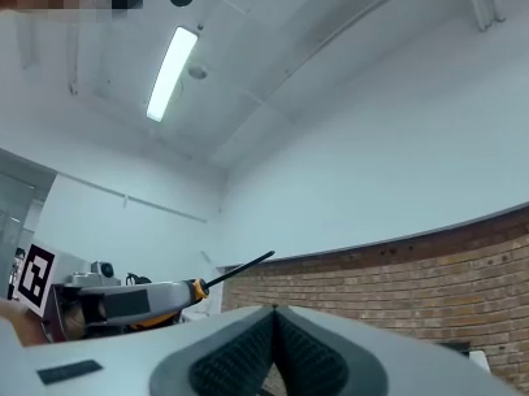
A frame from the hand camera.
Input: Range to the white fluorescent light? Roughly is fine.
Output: Depth: 52 inches.
